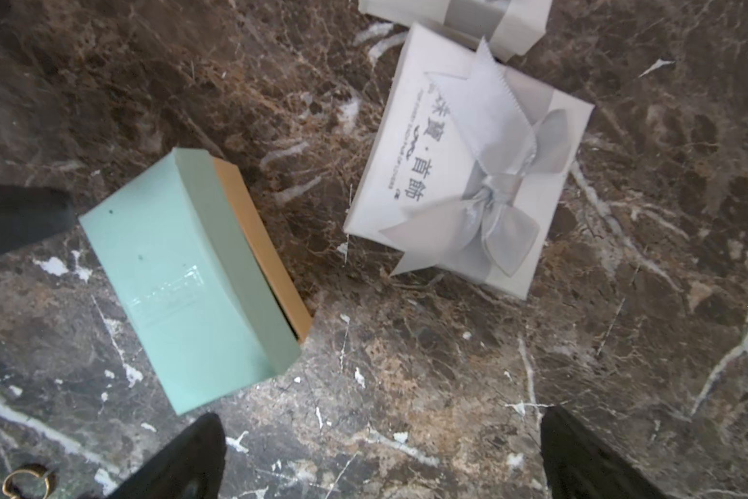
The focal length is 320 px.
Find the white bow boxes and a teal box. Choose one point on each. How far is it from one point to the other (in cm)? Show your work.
White bow boxes: pixel (465, 166), depth ≈ 11.5 cm
Teal box: pixel (181, 277), depth ≈ 11.5 cm
Offset across the image ≈ 10.8 cm
Depth offset = 11.5 - 11.5 = 0.0 cm
Straight-line distance = √(offset across the image² + depth offset²) = √(10.8² + 0.0²) = 10.8 cm
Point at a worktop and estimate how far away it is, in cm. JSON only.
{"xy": [669, 207], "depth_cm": 16.4}
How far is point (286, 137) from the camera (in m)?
0.148
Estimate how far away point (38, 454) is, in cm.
15.2
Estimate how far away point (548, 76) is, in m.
0.155
